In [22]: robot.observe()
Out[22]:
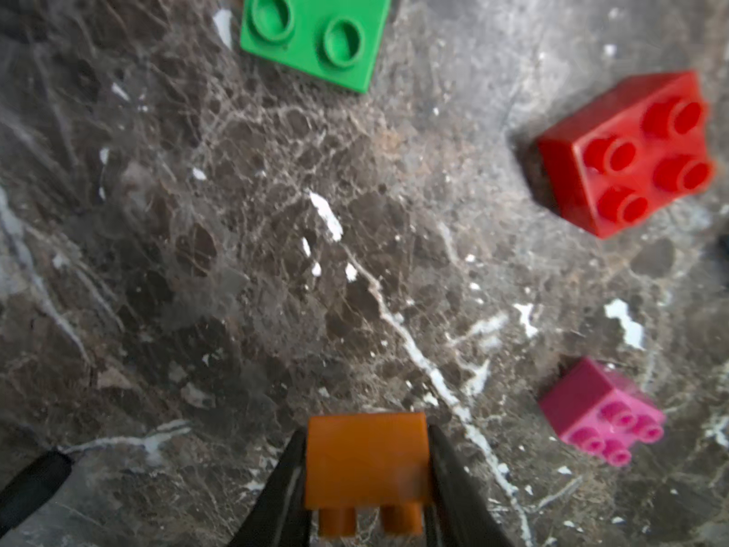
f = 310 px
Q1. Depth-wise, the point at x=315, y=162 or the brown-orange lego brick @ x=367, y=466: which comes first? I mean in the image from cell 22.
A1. the brown-orange lego brick @ x=367, y=466

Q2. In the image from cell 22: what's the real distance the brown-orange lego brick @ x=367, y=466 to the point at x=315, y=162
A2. 8.5 centimetres

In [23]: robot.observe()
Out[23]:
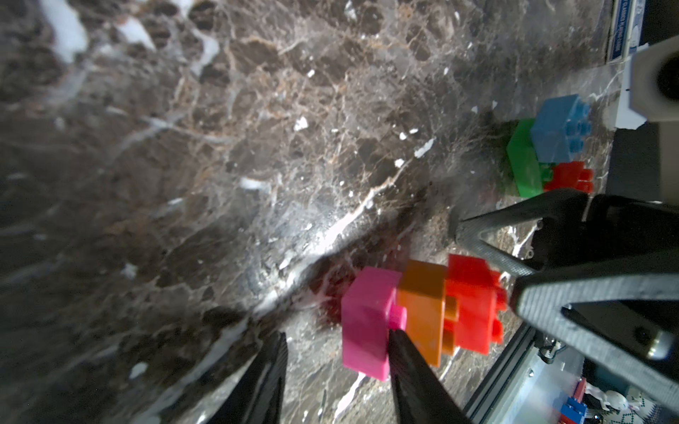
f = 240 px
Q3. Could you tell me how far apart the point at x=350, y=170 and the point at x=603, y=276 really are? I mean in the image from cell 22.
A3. 10.8 centimetres

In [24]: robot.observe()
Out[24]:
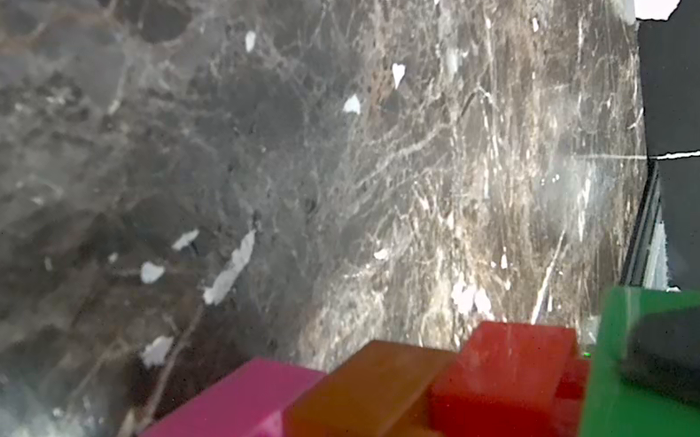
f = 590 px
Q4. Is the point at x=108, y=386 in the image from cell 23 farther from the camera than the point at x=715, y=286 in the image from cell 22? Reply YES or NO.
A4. NO

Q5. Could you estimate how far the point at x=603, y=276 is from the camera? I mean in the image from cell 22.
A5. 12.4 centimetres

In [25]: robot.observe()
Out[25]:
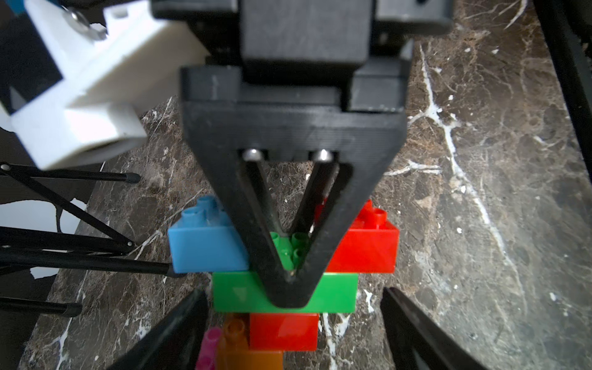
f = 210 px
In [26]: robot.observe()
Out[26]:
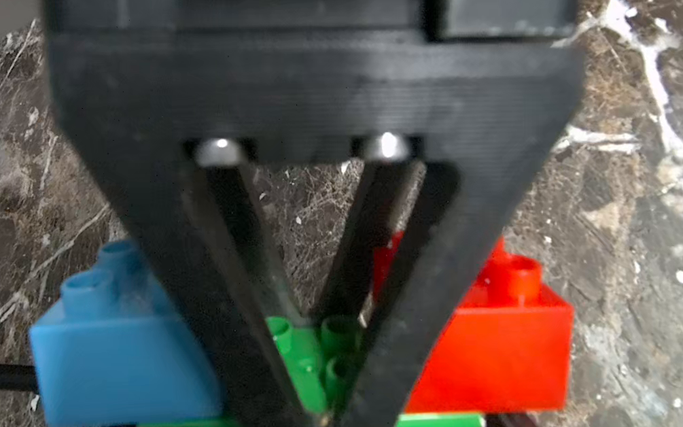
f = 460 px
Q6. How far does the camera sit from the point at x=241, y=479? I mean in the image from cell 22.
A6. 17.1 centimetres

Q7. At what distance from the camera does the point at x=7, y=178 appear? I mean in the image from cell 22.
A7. 9.9 centimetres

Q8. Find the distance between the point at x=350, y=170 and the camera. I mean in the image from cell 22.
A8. 10.2 centimetres

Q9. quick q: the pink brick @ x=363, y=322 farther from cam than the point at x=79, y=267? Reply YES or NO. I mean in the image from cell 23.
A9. YES

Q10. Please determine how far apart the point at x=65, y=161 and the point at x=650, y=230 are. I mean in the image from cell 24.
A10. 65.1 centimetres

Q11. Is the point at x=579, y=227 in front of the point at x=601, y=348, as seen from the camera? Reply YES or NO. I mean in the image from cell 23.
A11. NO

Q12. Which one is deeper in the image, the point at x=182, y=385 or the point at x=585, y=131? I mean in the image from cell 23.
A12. the point at x=585, y=131

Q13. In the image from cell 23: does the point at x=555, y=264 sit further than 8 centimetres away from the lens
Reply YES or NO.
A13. YES

